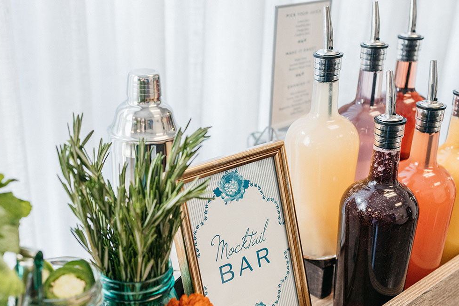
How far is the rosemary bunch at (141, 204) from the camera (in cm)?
40.8
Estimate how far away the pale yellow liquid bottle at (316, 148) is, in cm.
58.6
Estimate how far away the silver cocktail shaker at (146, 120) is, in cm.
51.7
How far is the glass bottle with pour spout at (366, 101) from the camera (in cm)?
64.6
